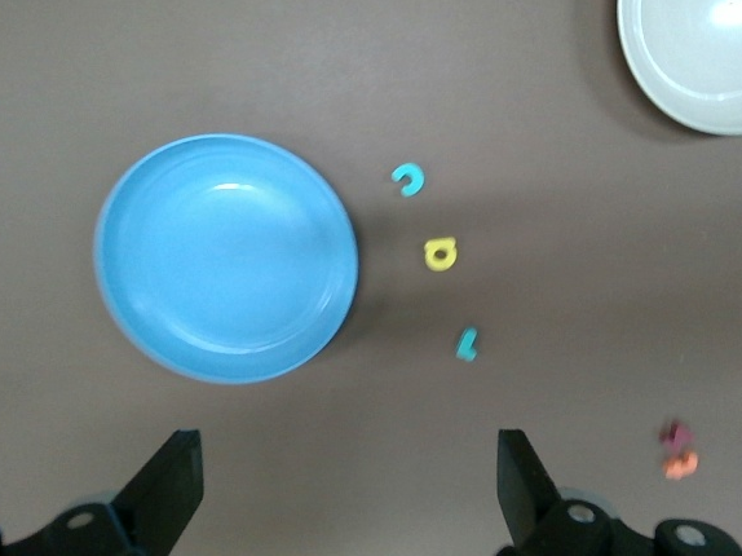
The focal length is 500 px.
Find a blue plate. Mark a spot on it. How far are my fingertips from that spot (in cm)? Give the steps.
Where the fingertips would meet: at (351, 440), depth ≈ 16.4 cm
Blue plate: at (228, 255), depth ≈ 40.0 cm
Forward = object depth − fingertip depth = 40.0 − 16.4 = 23.6 cm
Right of the fingertips ≈ -11.3 cm
Down from the fingertips ≈ -5.9 cm
Total distance = √(forward² + right² + down²) = √(23.6² + (-11.3)² + (-5.9)²) = 26.8 cm
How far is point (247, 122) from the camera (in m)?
0.39
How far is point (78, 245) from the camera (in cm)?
39.8
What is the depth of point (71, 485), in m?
0.44
